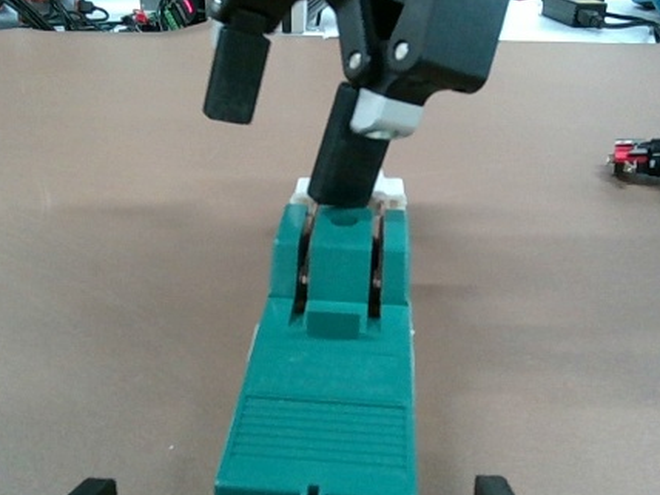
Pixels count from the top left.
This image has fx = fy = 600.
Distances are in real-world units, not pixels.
distance point <369, 20> and point <518, 142>
Answer: 0.252 m.
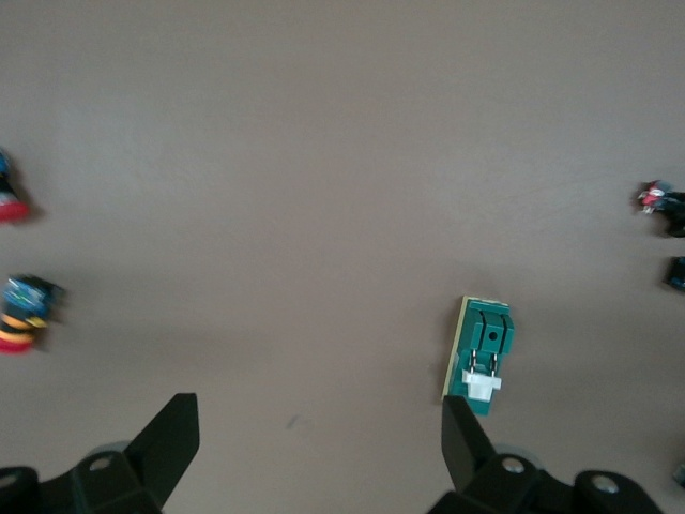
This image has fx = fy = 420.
distance point <484, 25> and point <648, 198>
Answer: 0.252 m.
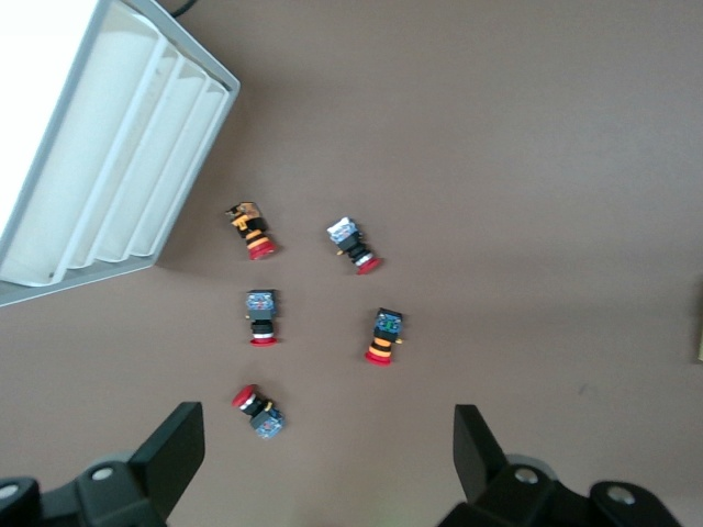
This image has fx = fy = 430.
distance point <282, 494> and point <197, 123>
Answer: 0.558 m.
